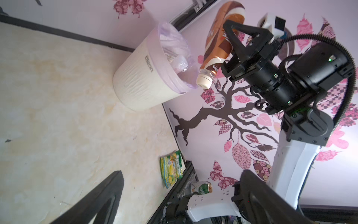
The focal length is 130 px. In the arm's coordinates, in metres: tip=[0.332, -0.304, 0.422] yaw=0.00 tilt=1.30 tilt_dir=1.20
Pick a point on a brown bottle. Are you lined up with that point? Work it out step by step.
Brown bottle: at (214, 44)
Going straight down, the gripper lands at: (40, 200)
Offset right in the image ≈ 0.068 m
Offset up in the image ≈ 0.238 m
Image right, in the arm's axes = (cos(yaw), sin(yaw)) = (cos(0.00), sin(0.00)) = (1.000, 0.000)
Image up, in the arm's axes = (-sin(yaw), cos(yaw)) = (0.000, 1.000)
Move = offset right × image right + offset up × image up = 0.068 × (1.000, 0.000) + 0.238 × (0.000, 1.000) = (0.068, 0.238) m
Target = tip + move = (0.332, -0.304) + (0.068, 0.238) = (0.400, -0.066) m
Length of the move = √(0.068² + 0.238²) = 0.248 m
Lined up (within 0.02 m)? 0.248 ≥ 0.02, so no
